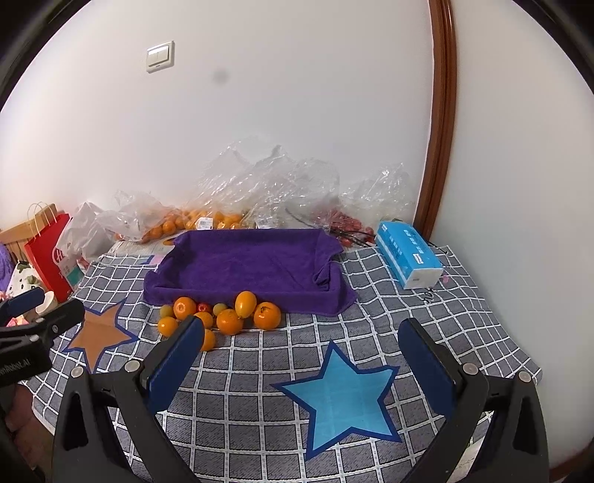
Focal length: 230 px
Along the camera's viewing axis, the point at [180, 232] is 0.576 meters out.
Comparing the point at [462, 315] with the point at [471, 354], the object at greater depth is the point at [462, 315].
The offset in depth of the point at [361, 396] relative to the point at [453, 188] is -0.293 meters.
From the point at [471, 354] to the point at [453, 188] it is 0.468 meters.
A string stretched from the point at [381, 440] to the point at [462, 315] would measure 0.267 meters.
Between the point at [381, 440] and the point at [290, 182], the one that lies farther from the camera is the point at [290, 182].
